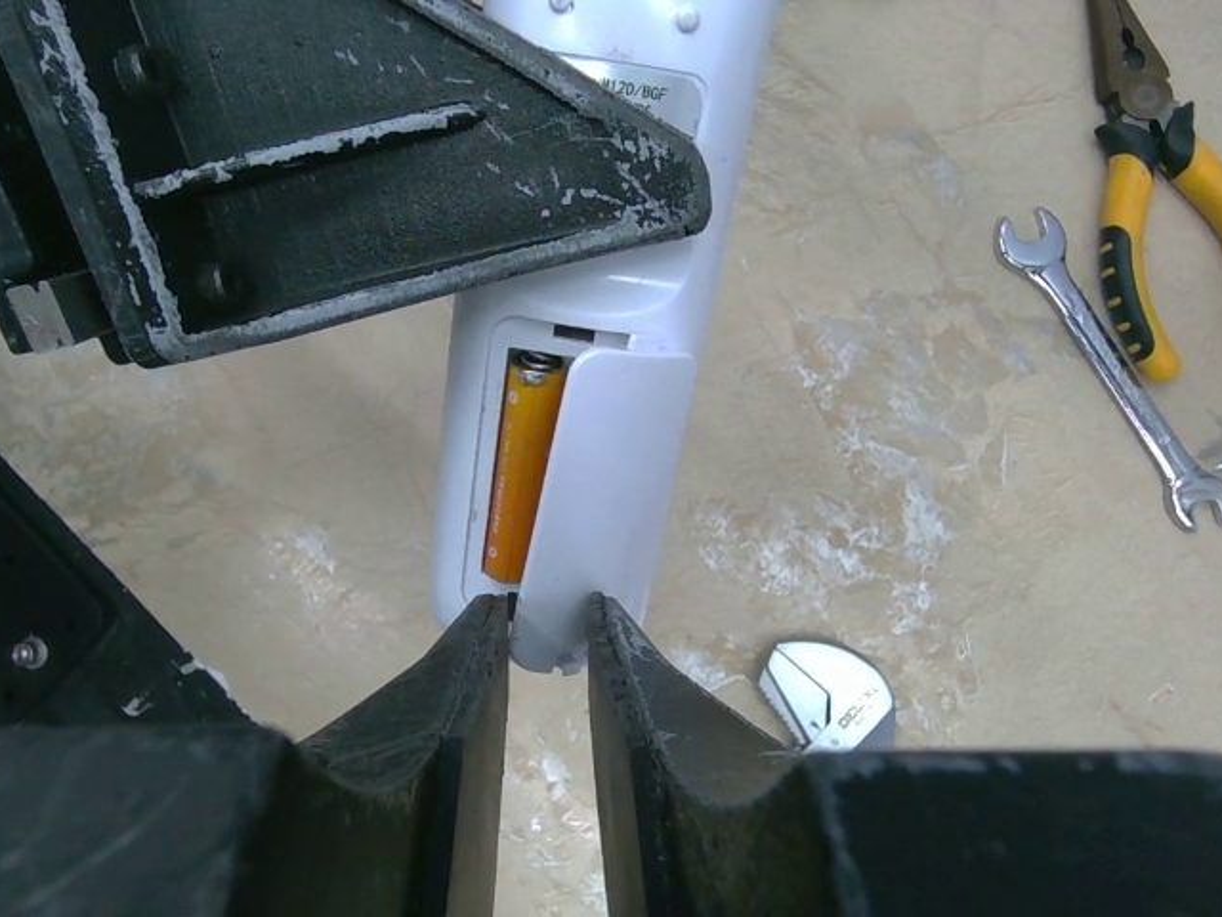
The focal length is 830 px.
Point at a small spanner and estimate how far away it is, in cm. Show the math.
Location: (1035, 258)
Edges: (1031, 241), (1198, 504)
Size in pixels = √((1198 − 1031)² + (504 − 241)²) = 312 px
Real size ≈ 11.4 cm
Distance from the camera = focal length × real size / size in pixels = 830 × 11.4 / 312 = 30.3 cm
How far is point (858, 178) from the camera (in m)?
0.324
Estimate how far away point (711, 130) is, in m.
0.124
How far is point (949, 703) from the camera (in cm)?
31.0
